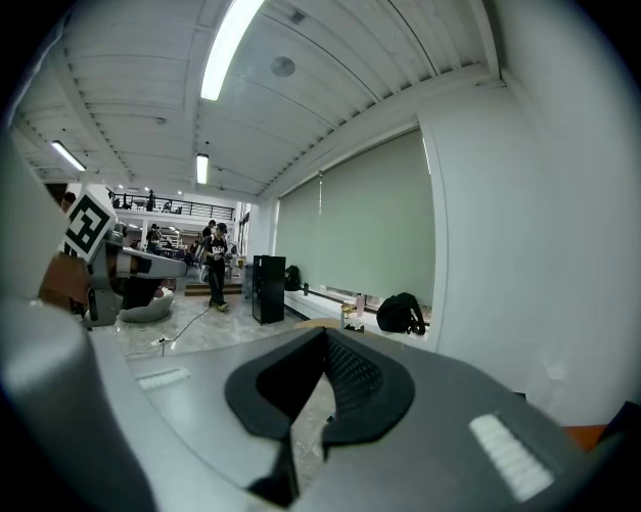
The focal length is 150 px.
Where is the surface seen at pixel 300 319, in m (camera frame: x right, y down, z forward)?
(-0.346, 1.063, 2.470)

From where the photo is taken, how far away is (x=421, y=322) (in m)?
1.129

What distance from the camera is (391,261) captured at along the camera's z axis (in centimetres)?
156.1

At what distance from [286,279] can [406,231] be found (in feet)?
7.217

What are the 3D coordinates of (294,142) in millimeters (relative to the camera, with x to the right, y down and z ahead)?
(-425, -1835, 2151)

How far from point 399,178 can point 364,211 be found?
56.3 cm

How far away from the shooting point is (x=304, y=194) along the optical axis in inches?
114.40

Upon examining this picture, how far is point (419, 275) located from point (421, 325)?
471 millimetres

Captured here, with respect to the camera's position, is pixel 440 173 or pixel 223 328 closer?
pixel 440 173

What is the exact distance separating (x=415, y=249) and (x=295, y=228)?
7.527ft

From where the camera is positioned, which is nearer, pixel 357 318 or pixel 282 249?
pixel 357 318

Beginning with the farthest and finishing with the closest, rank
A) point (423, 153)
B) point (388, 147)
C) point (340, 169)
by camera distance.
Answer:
point (340, 169)
point (388, 147)
point (423, 153)

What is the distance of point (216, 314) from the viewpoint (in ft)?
7.539

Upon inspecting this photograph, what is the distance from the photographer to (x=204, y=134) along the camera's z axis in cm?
167.5

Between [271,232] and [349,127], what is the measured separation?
287.0 cm

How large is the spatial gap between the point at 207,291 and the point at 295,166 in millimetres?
3520

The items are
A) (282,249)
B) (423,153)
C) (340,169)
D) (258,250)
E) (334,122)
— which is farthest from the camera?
(258,250)

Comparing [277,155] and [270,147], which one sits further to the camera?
[277,155]

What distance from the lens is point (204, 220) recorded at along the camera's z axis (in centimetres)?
525.6

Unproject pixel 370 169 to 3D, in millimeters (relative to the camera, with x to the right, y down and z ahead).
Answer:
(634, -1112, 1757)

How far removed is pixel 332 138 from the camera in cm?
190.9

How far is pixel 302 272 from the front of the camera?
2866 mm

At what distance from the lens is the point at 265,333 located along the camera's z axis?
6.171 feet
